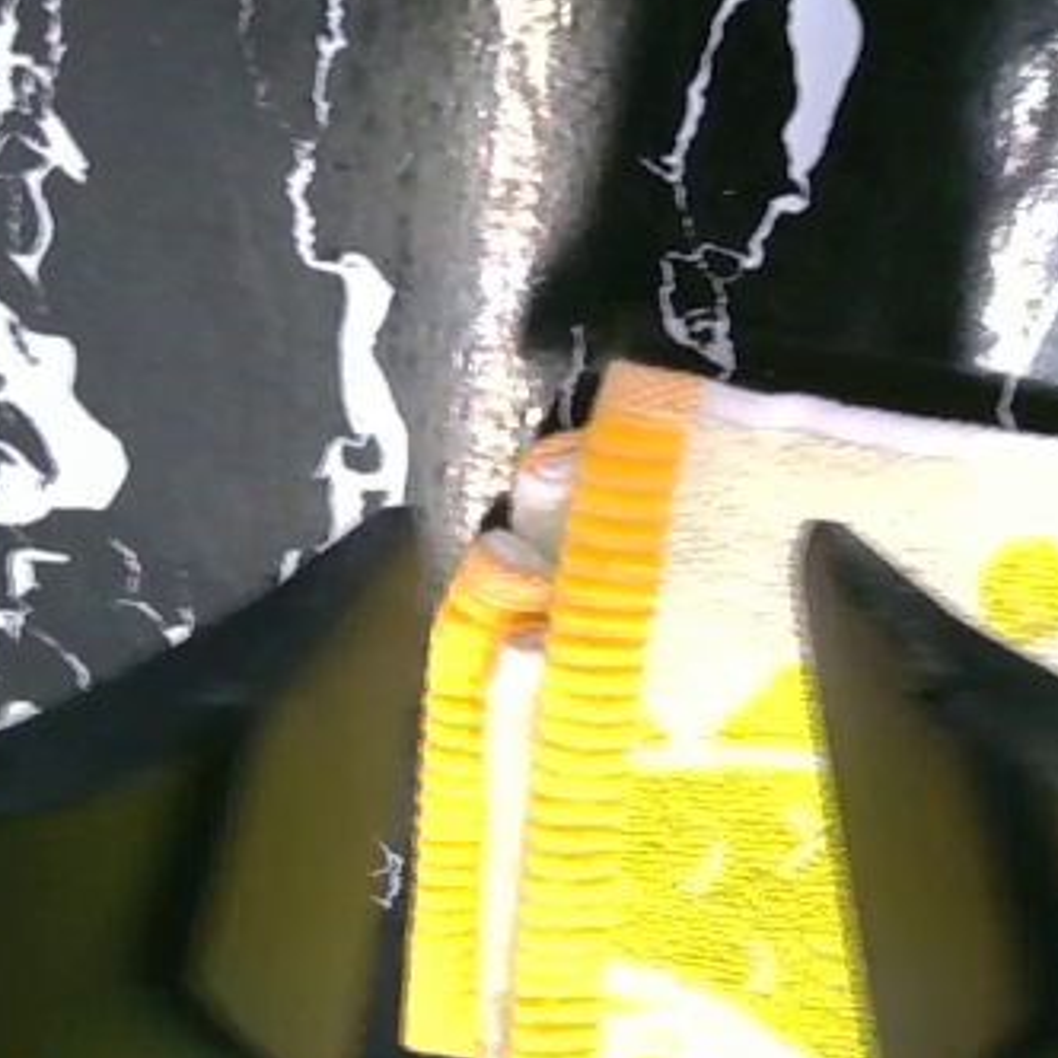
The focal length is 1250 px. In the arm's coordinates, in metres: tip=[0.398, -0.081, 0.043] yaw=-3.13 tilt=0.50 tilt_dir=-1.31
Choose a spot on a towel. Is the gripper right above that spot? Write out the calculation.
Towel: pixel (632, 925)
Spot straight below the gripper: (621, 519)
Error right in the image ≈ 0.002 m
Error up in the image ≈ -0.068 m
Image right, in the arm's axes = (cos(yaw), sin(yaw)) = (cos(-3.13), sin(-3.13)) = (-1.000, -0.012)
Image up, in the arm's axes = (-sin(yaw), cos(yaw)) = (0.012, -1.000)
Move = error right * image right + error up * image up = 0.002 * (-1.000, -0.012) + (-0.068) * (0.012, -1.000) = (-0.003, 0.068) m
Goal = tip + move = (0.398, -0.081) + (-0.003, 0.068) = (0.395, -0.013) m
Distance to move = sqrt((-0.003)^2 + 0.068^2) = 0.068 m
Lined up (within 0.02 m)? 0.068 >= 0.02, so no
